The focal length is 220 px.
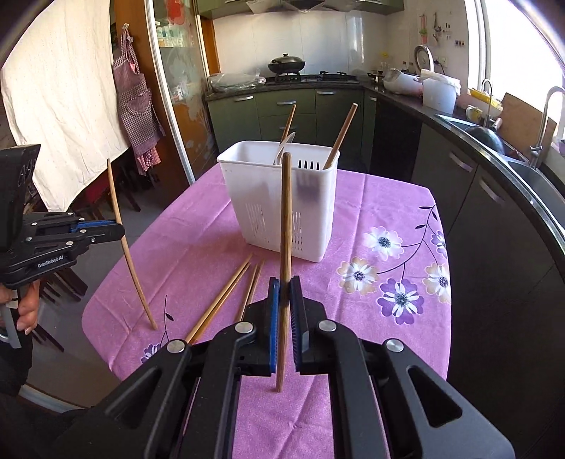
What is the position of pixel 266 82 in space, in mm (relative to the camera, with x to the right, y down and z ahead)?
(-118, -1284, 1537)

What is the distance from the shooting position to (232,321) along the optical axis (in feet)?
0.878

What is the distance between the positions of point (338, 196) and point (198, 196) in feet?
1.055

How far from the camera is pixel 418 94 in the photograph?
980 mm

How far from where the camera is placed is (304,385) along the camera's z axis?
201mm

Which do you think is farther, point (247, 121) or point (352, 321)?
point (247, 121)

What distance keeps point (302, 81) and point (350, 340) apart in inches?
74.79

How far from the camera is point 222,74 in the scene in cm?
144.3

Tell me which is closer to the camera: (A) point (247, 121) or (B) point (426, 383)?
(B) point (426, 383)

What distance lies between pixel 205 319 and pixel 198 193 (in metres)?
0.329

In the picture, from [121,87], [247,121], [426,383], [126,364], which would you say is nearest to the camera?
[426,383]

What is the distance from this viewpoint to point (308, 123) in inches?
64.10

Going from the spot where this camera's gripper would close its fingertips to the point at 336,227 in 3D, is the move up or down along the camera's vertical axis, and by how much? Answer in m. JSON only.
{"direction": "up", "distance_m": 0.046}

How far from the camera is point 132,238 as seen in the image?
152.3 cm

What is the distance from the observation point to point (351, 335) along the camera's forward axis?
72mm

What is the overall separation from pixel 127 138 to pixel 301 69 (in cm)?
146.3

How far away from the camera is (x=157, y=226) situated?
1.406ft

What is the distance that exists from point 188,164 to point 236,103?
669 millimetres

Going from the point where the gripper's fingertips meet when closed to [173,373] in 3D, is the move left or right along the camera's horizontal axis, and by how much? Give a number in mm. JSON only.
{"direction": "left", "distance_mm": 36}

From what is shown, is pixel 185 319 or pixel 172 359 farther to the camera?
pixel 185 319

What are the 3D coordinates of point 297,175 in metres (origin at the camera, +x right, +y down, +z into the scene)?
(0.017, -0.060, 0.221)

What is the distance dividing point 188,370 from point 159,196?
2.233m

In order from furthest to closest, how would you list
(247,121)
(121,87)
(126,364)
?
1. (247,121)
2. (121,87)
3. (126,364)

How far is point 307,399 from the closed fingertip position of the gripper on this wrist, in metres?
0.161

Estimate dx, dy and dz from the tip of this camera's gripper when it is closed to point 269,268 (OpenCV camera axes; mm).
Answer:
(-17, 16, 195)

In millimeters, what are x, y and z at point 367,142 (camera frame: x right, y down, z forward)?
(710, -748, 1579)

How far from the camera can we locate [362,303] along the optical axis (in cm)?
26.6
